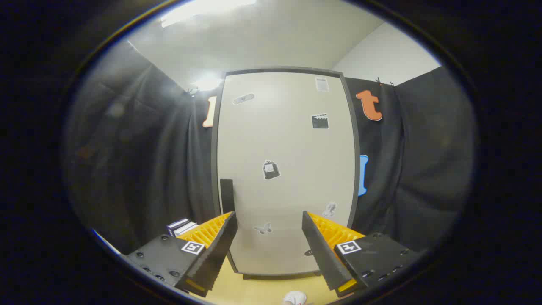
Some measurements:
For the spot at pixel (164,103) versus the dark vertical bar handle at (226,195), the deeper object is the spot at pixel (164,103).
For the spot at pixel (347,224) versus the spot at pixel (165,143), the deeper object is the spot at pixel (165,143).
For the spot at pixel (193,99) versus the spot at pixel (316,186), the deeper object is the spot at pixel (193,99).
The 3D distance between the dark vertical bar handle at (226,195) and the shoe cabinet at (286,169) comes to 152 millimeters.
Relative to the camera, the shoe cabinet at (286,169) sits at a depth of 317 millimeters.
The depth of the spot at pixel (250,210) is 307 millimeters.
